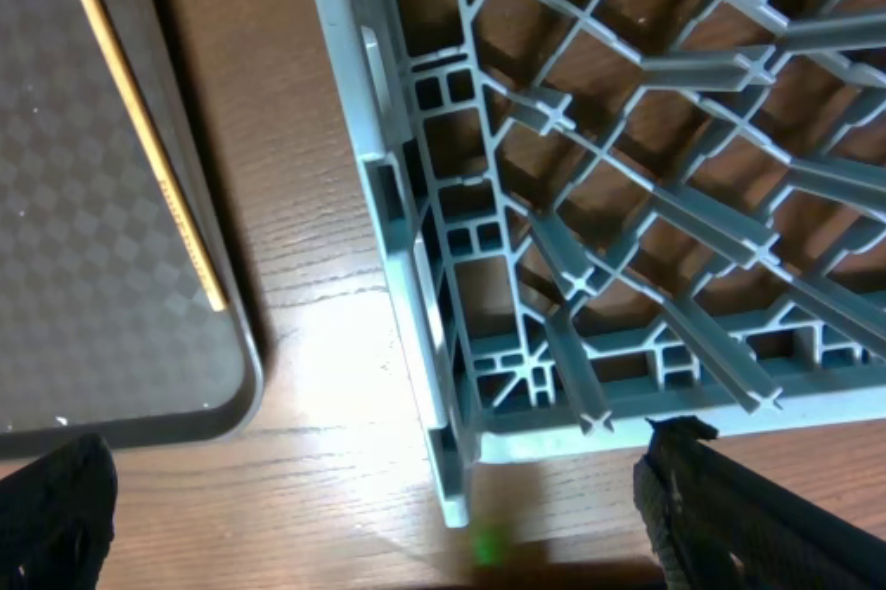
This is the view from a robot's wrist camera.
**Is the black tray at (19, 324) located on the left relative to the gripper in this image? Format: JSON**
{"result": true}

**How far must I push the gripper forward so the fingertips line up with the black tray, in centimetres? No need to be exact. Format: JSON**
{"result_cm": 21}

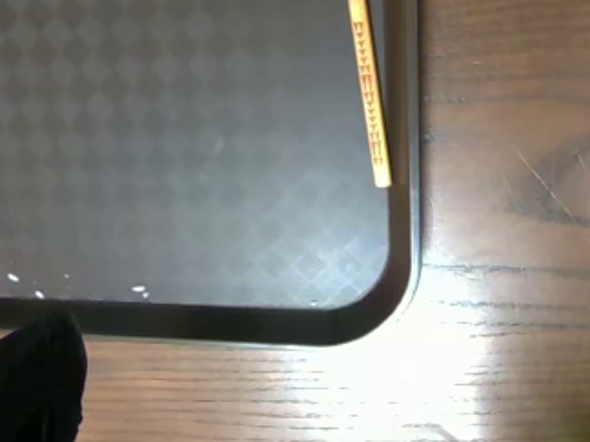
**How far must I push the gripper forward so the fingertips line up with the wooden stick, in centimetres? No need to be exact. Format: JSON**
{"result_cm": 17}

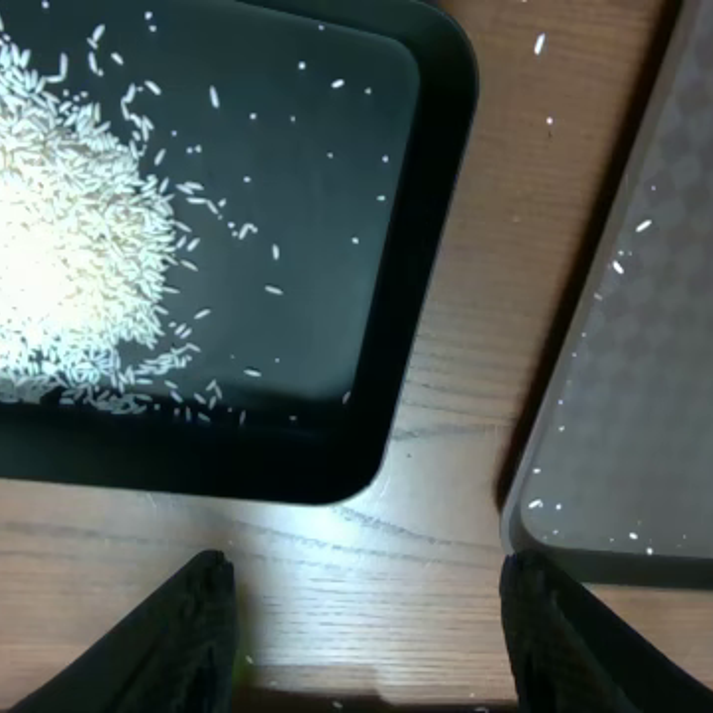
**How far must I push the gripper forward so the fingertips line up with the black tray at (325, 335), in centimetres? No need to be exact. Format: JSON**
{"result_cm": 18}

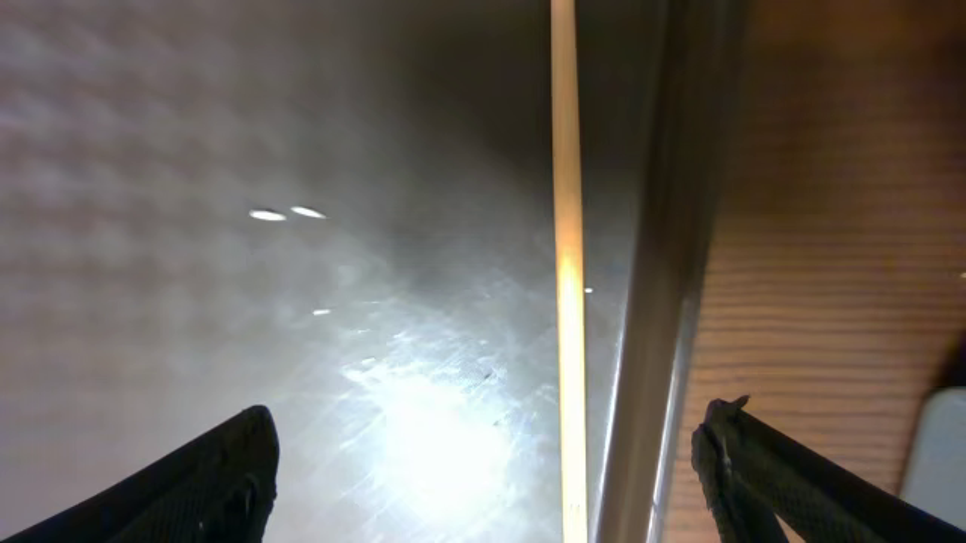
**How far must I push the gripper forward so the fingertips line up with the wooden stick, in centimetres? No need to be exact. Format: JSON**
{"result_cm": 6}

